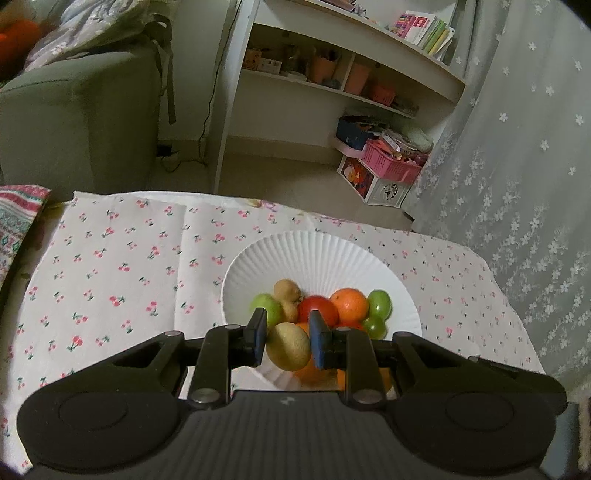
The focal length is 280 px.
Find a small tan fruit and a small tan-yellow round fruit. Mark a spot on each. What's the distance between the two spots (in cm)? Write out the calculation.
Small tan fruit: pixel (290, 309), depth ≈ 25.0 cm
Small tan-yellow round fruit: pixel (288, 342), depth ≈ 13.6 cm
Offset across the image ≈ 0.6 cm
Depth offset = 25.0 − 13.6 = 11.4 cm
Straight-line distance = √(offset across the image² + depth offset²) = √(0.6² + 11.4²) = 11.4 cm
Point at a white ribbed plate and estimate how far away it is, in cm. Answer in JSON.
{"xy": [323, 264], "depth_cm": 32.4}
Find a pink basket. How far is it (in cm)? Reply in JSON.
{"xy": [388, 169], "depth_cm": 110.8}
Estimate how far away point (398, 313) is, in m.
0.286
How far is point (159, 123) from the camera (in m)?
0.977
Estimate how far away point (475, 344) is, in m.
0.323
